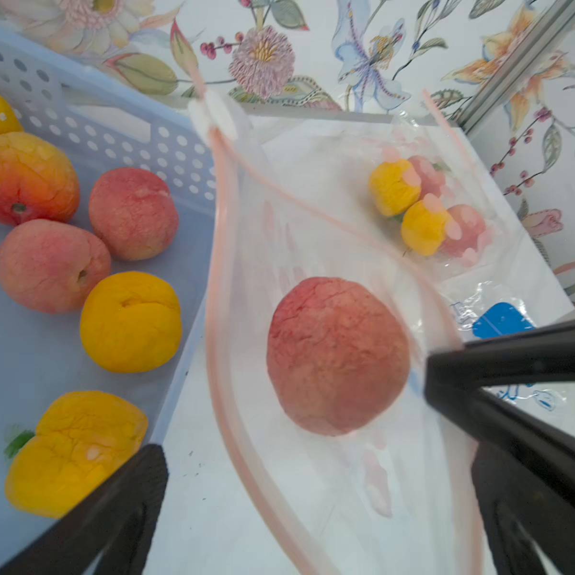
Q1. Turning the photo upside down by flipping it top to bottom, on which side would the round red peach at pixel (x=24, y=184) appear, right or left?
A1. left

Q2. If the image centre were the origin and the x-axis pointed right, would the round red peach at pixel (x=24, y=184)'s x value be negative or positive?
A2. negative

